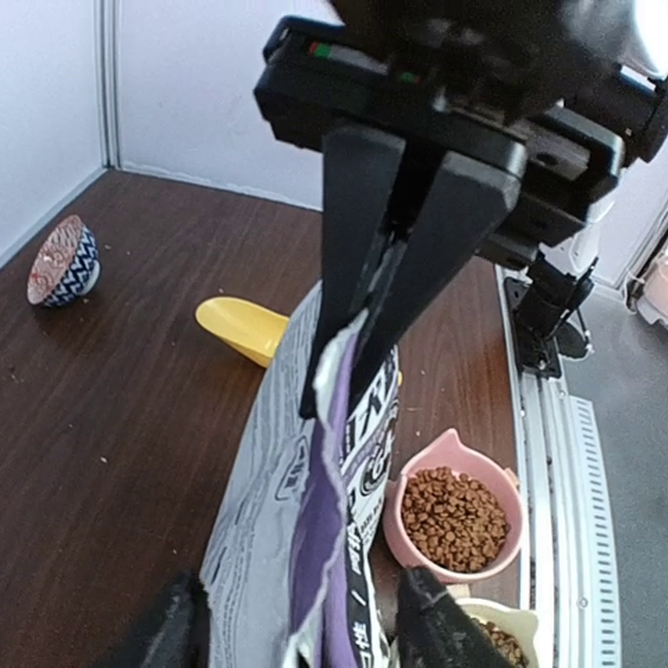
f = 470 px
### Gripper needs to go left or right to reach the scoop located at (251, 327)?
Left

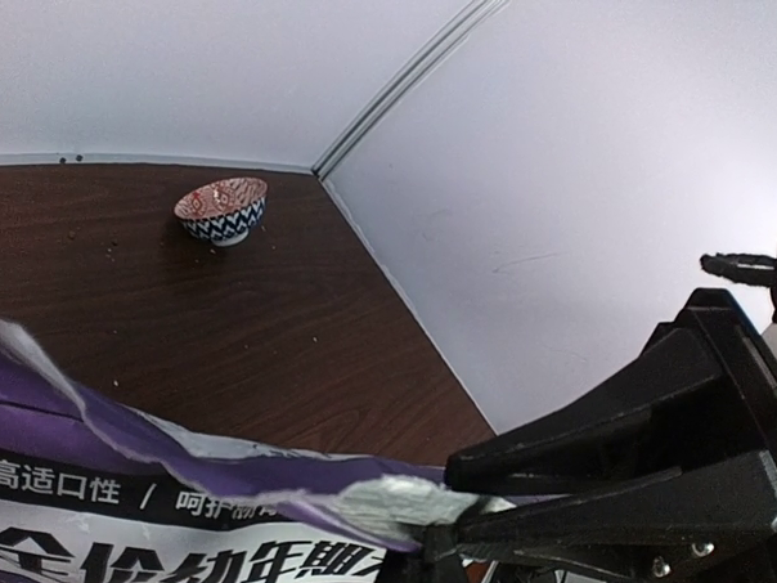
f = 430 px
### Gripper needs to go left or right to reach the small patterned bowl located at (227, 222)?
Left

